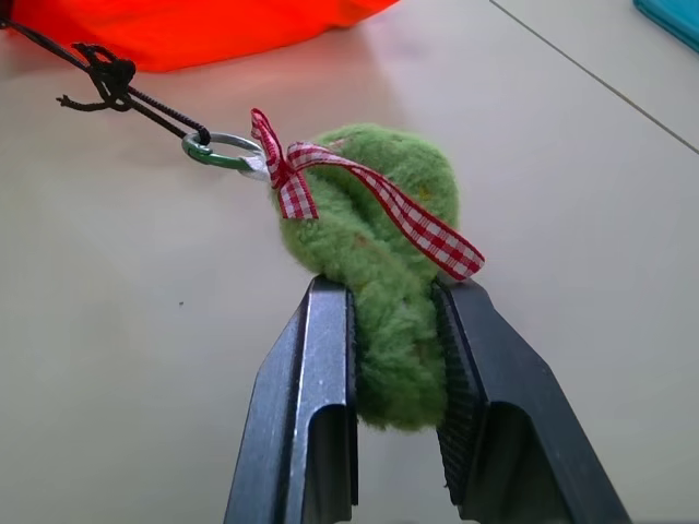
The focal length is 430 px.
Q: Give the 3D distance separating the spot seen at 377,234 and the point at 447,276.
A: 0.016 meters
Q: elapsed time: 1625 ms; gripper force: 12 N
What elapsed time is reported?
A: The reported elapsed time is 1625 ms.
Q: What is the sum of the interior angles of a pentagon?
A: The interior angles of a pentagon sum to 540 degrees.
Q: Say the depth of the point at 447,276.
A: 0.084 meters
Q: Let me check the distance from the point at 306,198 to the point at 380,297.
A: 0.026 meters
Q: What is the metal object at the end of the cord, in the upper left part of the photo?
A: A carabiner clip
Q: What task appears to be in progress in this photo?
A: Gripping a soft, fuzzy object
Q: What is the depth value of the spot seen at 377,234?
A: 0.087 meters
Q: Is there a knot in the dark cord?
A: Yes, the dark cord has a knot in it.
